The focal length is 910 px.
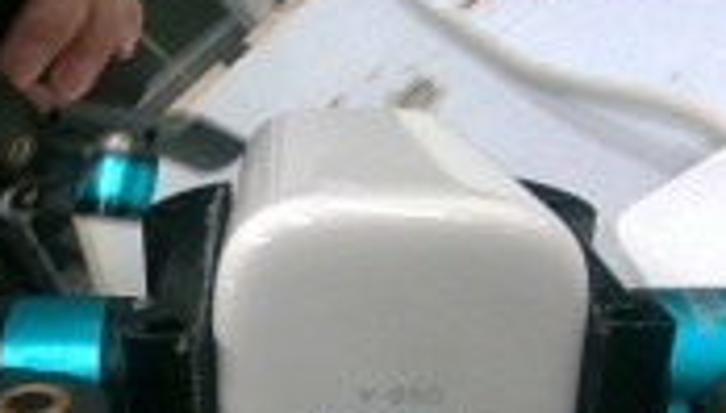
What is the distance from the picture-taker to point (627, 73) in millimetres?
327

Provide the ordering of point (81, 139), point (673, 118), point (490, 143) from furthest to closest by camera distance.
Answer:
point (490, 143), point (673, 118), point (81, 139)

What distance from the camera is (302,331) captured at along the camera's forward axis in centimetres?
8.2

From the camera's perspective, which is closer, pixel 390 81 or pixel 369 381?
pixel 369 381

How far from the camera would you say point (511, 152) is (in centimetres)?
33.3

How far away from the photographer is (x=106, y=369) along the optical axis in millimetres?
87

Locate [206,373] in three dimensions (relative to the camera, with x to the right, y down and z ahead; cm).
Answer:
(-1.5, 1.6, 8.4)

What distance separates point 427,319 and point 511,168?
24.9 cm

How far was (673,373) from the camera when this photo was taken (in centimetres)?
9.1

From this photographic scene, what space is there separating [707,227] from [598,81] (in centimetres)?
11.3

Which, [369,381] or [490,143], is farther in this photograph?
[490,143]

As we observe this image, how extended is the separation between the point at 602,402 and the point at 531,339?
0.011 meters

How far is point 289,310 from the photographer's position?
0.266ft

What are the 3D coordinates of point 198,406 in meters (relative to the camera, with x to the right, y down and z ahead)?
(-0.016, 0.019, 0.084)

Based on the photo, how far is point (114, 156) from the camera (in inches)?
7.76

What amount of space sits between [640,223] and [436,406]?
160 mm

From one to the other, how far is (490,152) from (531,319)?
26.0 cm

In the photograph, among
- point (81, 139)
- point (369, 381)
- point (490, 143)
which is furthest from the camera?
point (490, 143)

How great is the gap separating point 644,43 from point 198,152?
7.70 inches

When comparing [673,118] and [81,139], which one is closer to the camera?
[81,139]

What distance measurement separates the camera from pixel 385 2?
0.479 meters

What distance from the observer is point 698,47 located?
0.314 meters

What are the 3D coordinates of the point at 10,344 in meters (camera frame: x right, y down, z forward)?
(-0.035, 0.014, 0.088)
